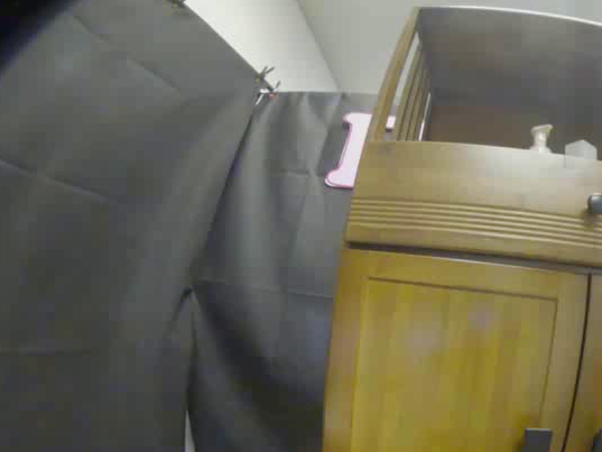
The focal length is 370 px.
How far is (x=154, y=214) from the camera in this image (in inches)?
41.46

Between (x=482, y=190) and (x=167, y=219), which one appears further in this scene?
(x=167, y=219)

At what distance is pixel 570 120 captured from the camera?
0.790 meters

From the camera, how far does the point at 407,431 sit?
33.7cm

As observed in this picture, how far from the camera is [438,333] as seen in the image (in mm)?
357

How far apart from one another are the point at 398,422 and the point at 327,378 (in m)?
0.104

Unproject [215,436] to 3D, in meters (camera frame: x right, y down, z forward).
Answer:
(-0.367, 0.754, 1.020)

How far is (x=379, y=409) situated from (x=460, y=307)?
0.169 m

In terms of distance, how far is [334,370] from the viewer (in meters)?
0.395

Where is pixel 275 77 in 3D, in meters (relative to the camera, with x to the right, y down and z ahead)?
(-0.205, -0.852, 1.714)

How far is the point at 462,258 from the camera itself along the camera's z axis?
37.4cm

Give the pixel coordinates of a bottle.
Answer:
(539, 138)

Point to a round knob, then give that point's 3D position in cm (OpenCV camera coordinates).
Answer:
(598,205), at (33.1, -4.6, 31.0)

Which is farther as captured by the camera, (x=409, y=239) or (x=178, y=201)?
(x=178, y=201)

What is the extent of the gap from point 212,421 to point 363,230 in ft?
3.330

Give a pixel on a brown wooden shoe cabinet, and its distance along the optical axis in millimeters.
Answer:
[552, 215], 340 millimeters

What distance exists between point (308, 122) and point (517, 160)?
3.122 ft

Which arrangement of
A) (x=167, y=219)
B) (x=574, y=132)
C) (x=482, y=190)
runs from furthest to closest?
(x=167, y=219) → (x=574, y=132) → (x=482, y=190)

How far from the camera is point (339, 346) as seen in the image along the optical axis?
1.317 feet

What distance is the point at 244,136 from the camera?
1323 mm
